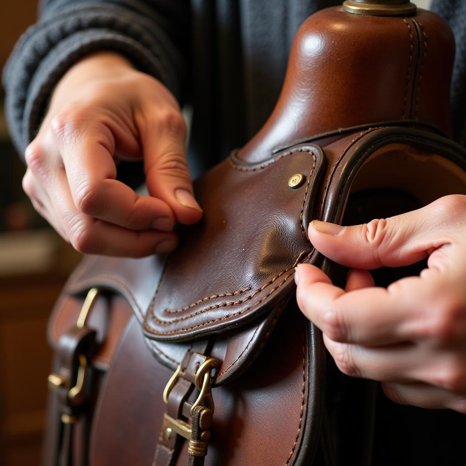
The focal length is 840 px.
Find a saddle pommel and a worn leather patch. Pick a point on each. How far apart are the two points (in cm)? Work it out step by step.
Saddle pommel: at (361, 75), depth: about 44.7 cm
Worn leather patch: at (237, 246), depth: about 46.0 cm
Difference in the image plane: about 11.2 cm
Depth difference = 46.0 - 44.7 = 1.3 cm
Distance = sqrt(difference in the image plane^2 + depth difference^2) = sqrt(11.2^2 + 1.3^2) = 11.3 cm
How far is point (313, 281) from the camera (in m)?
0.400
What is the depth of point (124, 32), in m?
0.624
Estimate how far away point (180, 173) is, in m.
0.513
